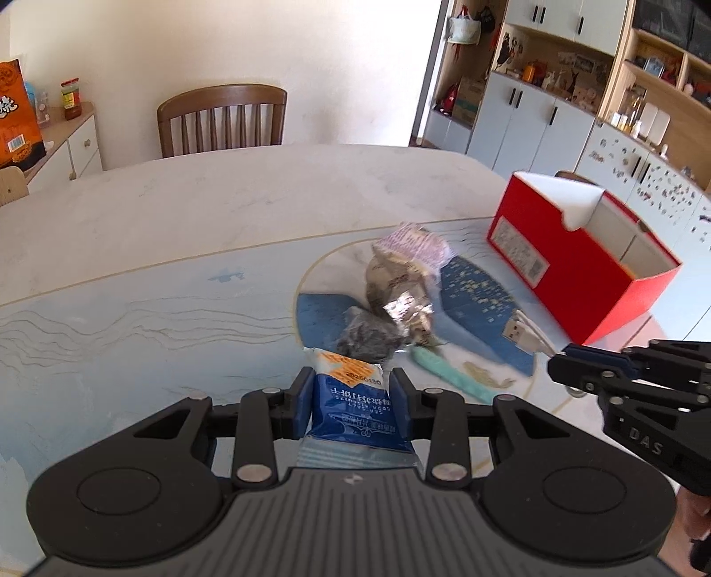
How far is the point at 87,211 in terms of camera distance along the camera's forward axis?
0.356 meters

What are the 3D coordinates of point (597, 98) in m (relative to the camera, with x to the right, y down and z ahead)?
(1.615, -1.304, 1.459)

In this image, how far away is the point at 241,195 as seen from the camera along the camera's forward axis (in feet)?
1.391

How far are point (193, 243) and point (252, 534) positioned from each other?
1.154ft

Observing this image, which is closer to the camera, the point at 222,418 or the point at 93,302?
the point at 222,418

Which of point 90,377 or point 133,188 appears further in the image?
point 133,188

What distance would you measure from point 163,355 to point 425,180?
490mm

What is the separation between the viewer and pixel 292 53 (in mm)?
931

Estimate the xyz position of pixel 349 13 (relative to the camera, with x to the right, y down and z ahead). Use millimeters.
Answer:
(-12, -1013, 879)

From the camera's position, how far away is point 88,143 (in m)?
0.706

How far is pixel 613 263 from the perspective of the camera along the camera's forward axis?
258 mm

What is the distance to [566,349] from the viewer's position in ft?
0.606

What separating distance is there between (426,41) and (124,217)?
131.9 centimetres

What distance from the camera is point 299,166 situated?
1.680ft

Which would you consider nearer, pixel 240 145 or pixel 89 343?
pixel 89 343

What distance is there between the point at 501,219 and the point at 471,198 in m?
0.151

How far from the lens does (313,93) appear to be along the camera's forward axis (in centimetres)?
108.1

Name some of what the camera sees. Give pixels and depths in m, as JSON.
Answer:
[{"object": "blue snack packet", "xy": [356, 413], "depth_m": 0.129}, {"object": "pale table", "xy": [222, 209], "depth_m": 0.395}]
